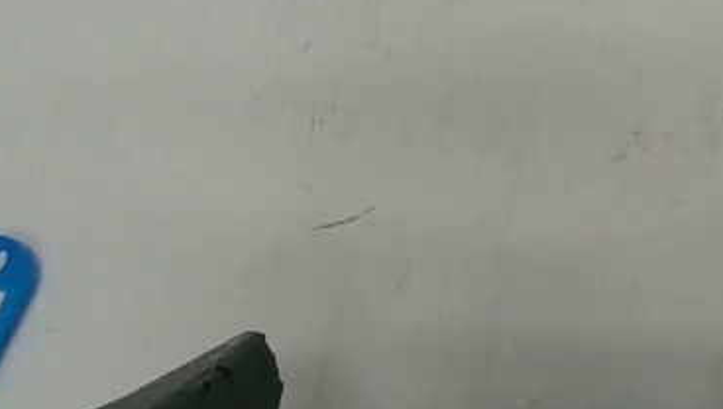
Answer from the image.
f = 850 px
Q1. How far does the camera sit from the point at <364, 162>?
A. 0.198 metres
B. 0.386 metres
A1. A

Q2. does the point at <466, 402> exceed 0.3 metres in distance from the camera
A. No
B. Yes
A2. A

Q3. What's the spatial distance between the point at <87, 148> and the point at <501, 339>?
A. 0.176 metres
B. 0.283 metres
C. 0.069 metres
D. 0.110 metres
A3. D

Q4. Farther one, the point at <85, 292> or the point at <501, 339>?
A. the point at <85, 292>
B. the point at <501, 339>
A4. A

Q5. How much distance separates the camera from the point at <297, 280>?
A. 0.399 metres
B. 0.190 metres
A5. B

